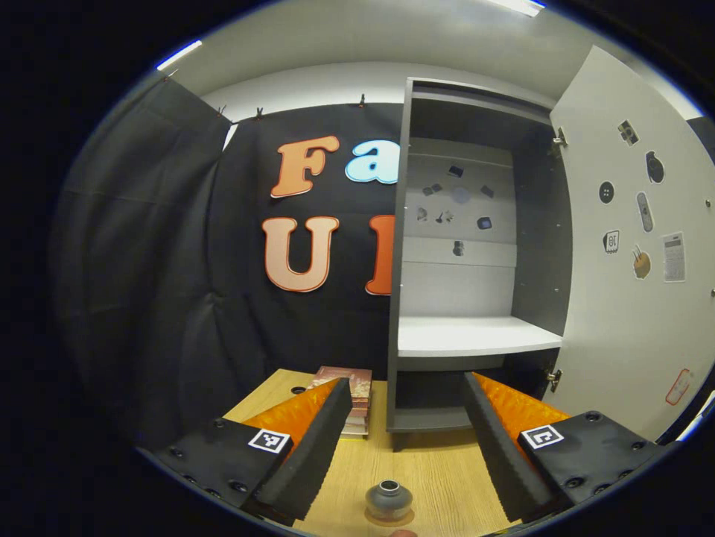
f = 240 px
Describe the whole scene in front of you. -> A tall cabinet with its door open stands on a light wooden table, with stickers on its back panel and on the inside of the door. Behind it hangs a black cloth with large colourful letters, and a stack of what look like books sits to the cabinet's left. A small dark pot is in the foreground, between the two orange and black fingers of my gripper.
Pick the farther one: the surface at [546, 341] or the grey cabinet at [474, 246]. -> The grey cabinet at [474, 246].
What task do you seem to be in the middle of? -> I seem to be reaching with an open gripper over a table towards a small pot in front of an open cabinet, perhaps to pick it up, though the goal isn't certain.
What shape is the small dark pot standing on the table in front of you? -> Round and squat, with a narrow neck
